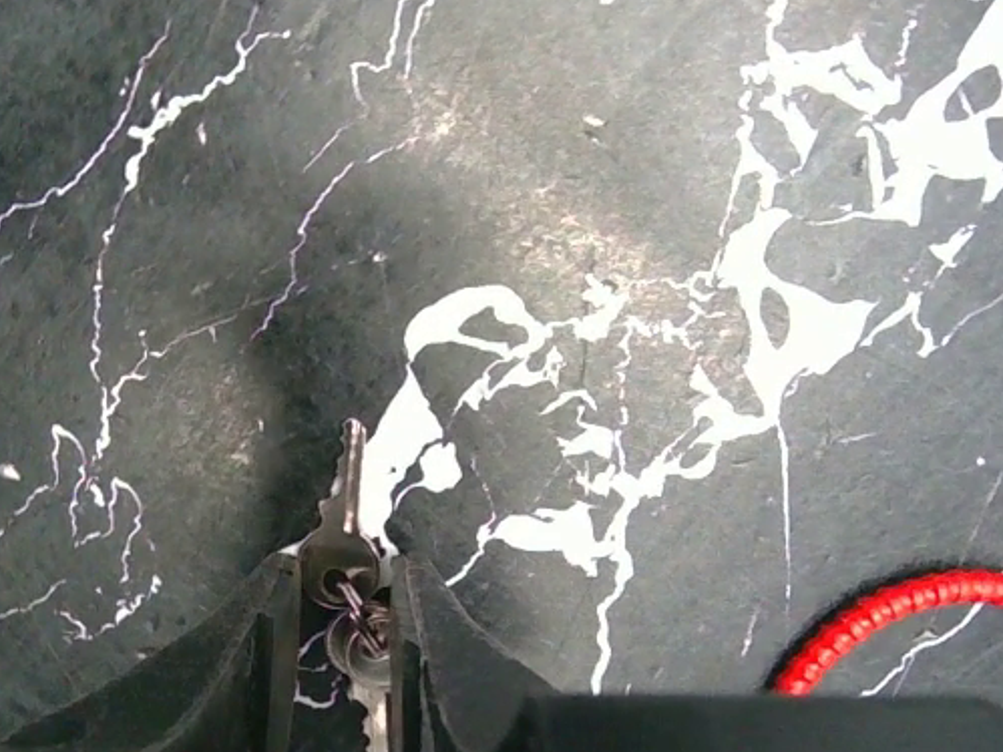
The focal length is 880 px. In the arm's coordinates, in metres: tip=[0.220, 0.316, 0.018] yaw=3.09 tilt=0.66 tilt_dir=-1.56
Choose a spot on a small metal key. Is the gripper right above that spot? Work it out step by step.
Small metal key: at (338, 555)
Spot straight below the gripper: (340, 569)
Error right in the image: about 0.000 m
Error up in the image: about 0.002 m
Image right, in the arm's axes = (cos(yaw), sin(yaw)) = (cos(3.09), sin(3.09)) = (-0.999, 0.052)
Image up, in the arm's axes = (-sin(yaw), cos(yaw)) = (-0.052, -0.999)
Move = error right * image right + error up * image up = 0.000 * (-0.999, 0.052) + 0.002 * (-0.052, -0.999) = (0.000, -0.002) m
Target = tip + move = (0.220, 0.316) + (0.000, -0.002) = (0.220, 0.314) m
Length of the move = sqrt(0.000^2 + (-0.002)^2) = 0.002 m
Lined up (within 0.02 m)? 0.002 < 0.02, so yes
